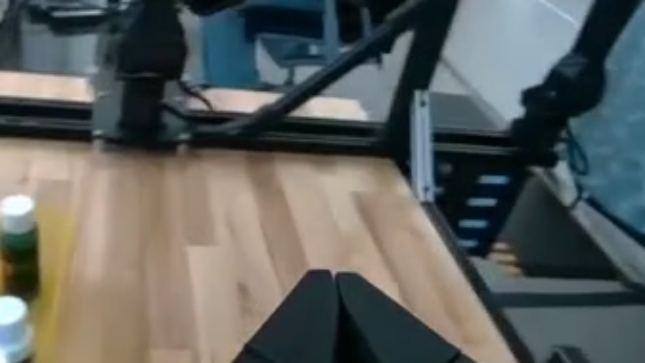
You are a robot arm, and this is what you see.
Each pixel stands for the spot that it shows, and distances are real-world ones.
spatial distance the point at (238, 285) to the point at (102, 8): 2516 millimeters
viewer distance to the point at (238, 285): 633 millimeters
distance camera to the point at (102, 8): 2794 millimeters
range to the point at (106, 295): 578 millimeters
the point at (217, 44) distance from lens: 2318 millimeters
